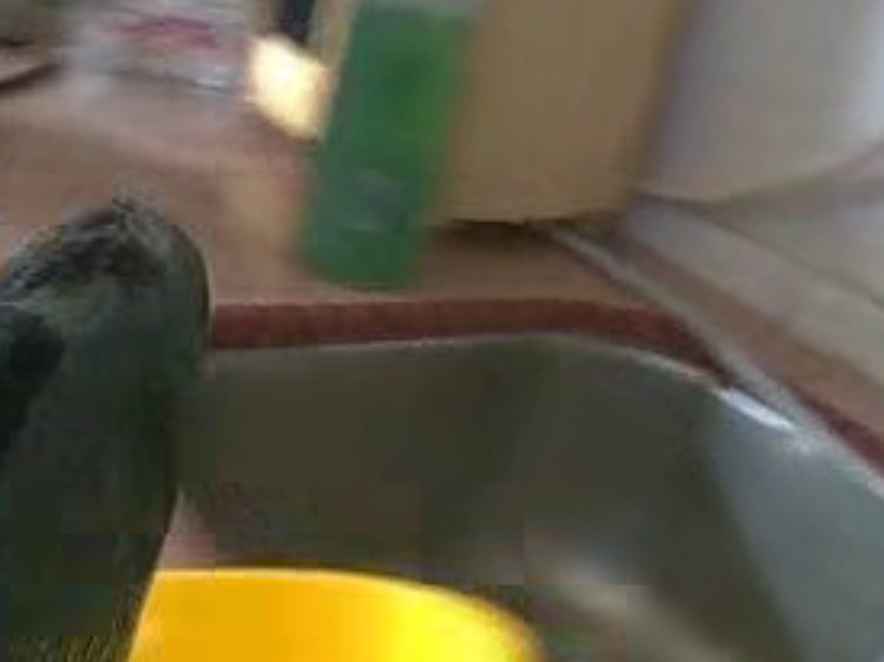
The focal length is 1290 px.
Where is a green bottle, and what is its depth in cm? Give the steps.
Pixel: (377, 162)
Edge pixels: (346, 61), (456, 85)
Size in pixels = sqrt((456 - 346)**2 + (85 - 61)**2) = 113 px
True size ~ 5.0 cm
Distance from the camera = focal length * true size / size in pixels = 1290 * 5.0 / 113 = 57.1 cm
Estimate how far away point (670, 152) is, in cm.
77.3
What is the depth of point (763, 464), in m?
0.61
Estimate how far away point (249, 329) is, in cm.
53.9
